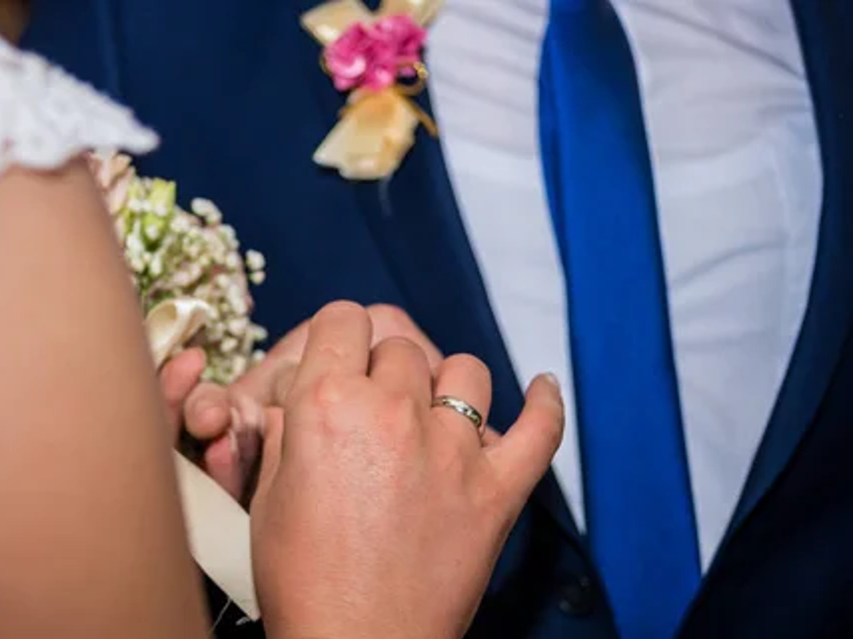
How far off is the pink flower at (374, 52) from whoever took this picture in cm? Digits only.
63.9
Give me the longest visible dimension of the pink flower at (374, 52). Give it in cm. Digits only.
3.9
